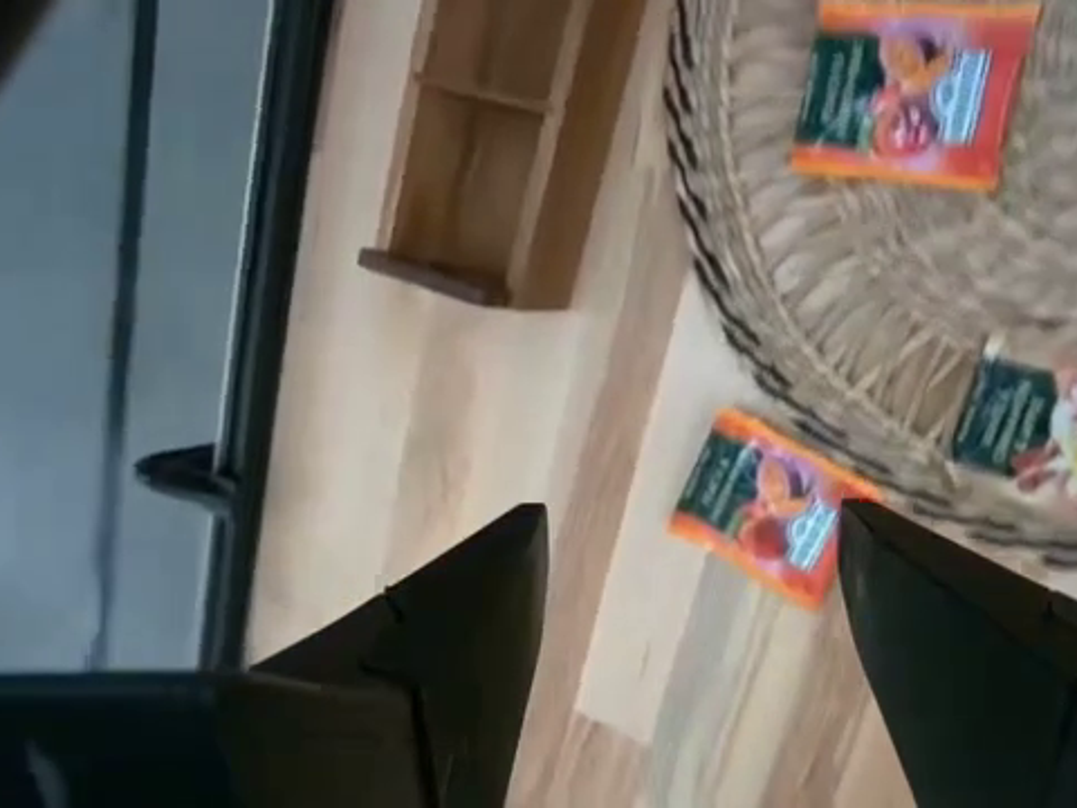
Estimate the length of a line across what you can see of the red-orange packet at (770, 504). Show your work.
Real size ≈ 6.1 cm
Edges: (737, 565), (802, 449)
Size in the image = √((802 − 737)² + (565 − 449)²) = 133 px
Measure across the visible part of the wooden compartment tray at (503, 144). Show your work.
Real size ≈ 8.9 cm
Edges: (402, 113), (602, 163)
Size in the image = √((602 − 402)² + (163 − 113)²) = 206 px
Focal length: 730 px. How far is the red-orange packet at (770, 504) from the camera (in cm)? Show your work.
Distance = focal length × real size ÷ size in the image = 730 × 6.1 ÷ 133 = 33.5 cm
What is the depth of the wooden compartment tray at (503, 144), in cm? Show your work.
Distance = focal length × real size ÷ size in the image = 730 × 8.9 ÷ 206 = 31.5 cm
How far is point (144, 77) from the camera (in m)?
1.54
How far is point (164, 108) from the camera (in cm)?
151.6
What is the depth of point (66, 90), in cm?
164.0
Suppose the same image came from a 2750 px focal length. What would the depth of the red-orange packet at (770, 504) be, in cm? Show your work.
Distance = focal length × real size ÷ size in the image = 2750 × 6.1 ÷ 133 = 126.1 cm
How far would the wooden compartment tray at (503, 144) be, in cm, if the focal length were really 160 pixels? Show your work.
Distance = focal length × real size ÷ size in the image = 160 × 8.9 ÷ 206 = 6.9 cm
